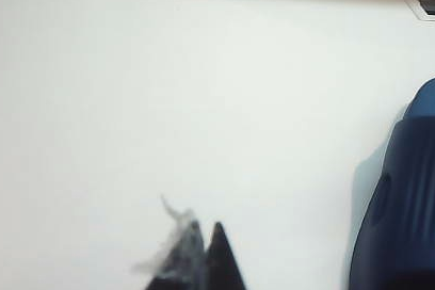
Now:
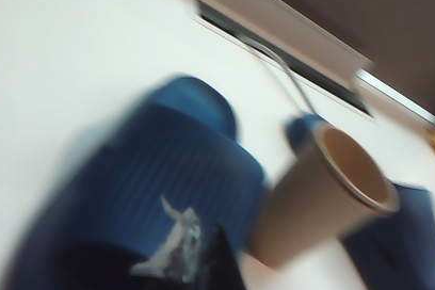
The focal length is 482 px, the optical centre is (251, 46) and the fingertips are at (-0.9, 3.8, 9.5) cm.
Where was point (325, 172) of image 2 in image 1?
out of view
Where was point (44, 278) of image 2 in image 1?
out of view
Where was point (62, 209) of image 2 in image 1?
[367, 244]
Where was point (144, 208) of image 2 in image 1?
out of view
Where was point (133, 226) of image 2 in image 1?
out of view
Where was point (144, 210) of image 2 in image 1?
out of view
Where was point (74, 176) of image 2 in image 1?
[365, 210]
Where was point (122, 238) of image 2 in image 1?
[434, 259]
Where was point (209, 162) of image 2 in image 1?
out of view
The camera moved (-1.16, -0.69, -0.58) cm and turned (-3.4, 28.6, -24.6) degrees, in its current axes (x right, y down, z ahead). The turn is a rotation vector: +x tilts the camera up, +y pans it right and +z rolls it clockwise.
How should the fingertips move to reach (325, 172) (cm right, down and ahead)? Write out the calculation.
In image 1: out of view, so can't triangulate
Estimated depth ~ 33.4 cm
Right of the camera = (x - centre x) * depth / focal length = (325 - 251) * 33.4 / 482 = 5.1 cm
Down from the camera = (y - centre y) * depth / focal length = (172 - 46) * 33.4 / 482 = 8.7 cm
Offset = (right, down, depth) - fingertips = (5.1, 8.7, 33.4) - (-0.9, 3.8, 9.5) = (6.0, 4.9, 23.9) cm
Would the fingertips close on that exact spot? no
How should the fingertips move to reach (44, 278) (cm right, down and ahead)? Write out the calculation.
In image 1: out of view, so can't triangulate
Estimated depth ~ 22.1 cm
Right of the camera = (x - centre x) * depth / focal length = (44 - 251) * 22.1 / 482 = -9.5 cm
Down from the camera = (y - centre y) * depth / focal length = (278 - 46) * 22.1 / 482 = 10.6 cm
Offset = (right, down, depth) - fingertips = (-9.5, 10.6, 22.1) - (-0.9, 3.8, 9.5) = (-8.6, 6.8, 12.6) cm
Would the fingertips close on that exact spot? no
